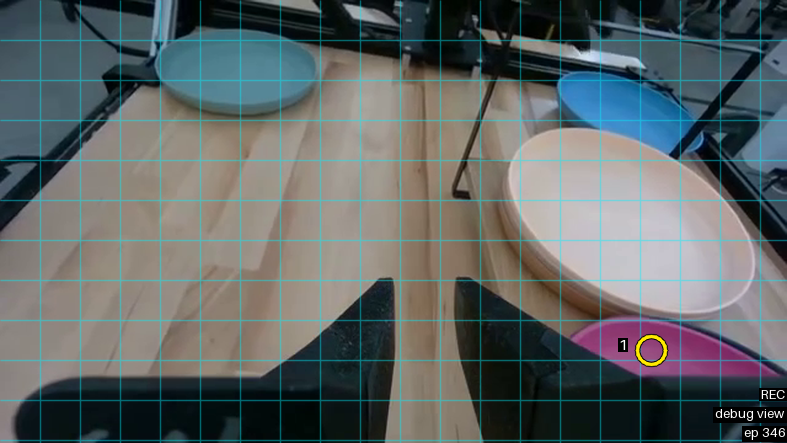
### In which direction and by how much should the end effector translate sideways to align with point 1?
15 centimeters right

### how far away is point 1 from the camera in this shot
24 centimeters

